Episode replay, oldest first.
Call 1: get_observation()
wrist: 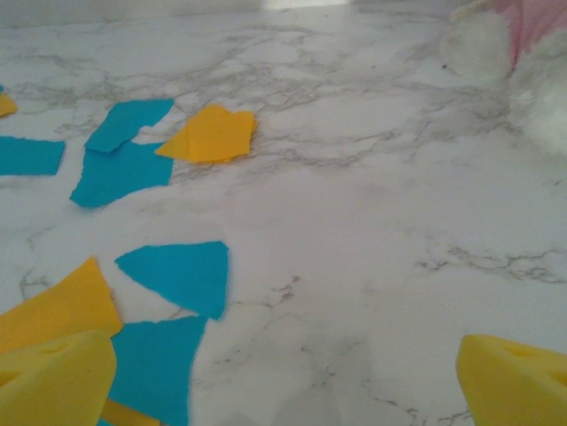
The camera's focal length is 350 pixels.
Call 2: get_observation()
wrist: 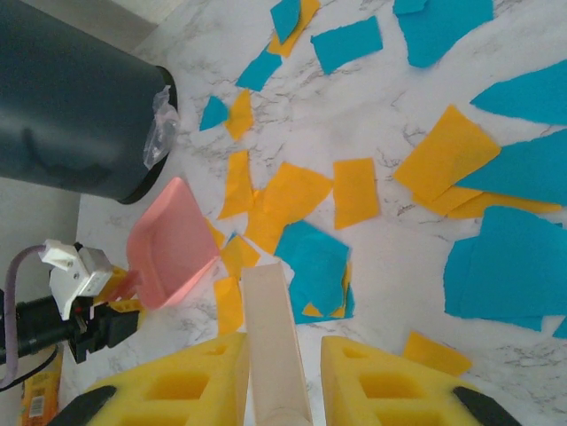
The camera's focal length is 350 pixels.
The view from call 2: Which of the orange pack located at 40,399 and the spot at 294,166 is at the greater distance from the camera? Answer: orange pack located at 40,399
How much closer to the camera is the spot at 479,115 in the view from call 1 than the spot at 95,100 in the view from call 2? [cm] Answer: 17.7
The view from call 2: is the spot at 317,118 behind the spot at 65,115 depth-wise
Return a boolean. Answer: False
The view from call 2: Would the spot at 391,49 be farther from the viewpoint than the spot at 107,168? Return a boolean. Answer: False
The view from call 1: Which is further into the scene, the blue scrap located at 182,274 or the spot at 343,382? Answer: blue scrap located at 182,274
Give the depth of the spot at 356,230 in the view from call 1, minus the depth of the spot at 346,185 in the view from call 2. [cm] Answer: -9.9
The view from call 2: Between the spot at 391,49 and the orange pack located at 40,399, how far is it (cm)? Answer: 78.1
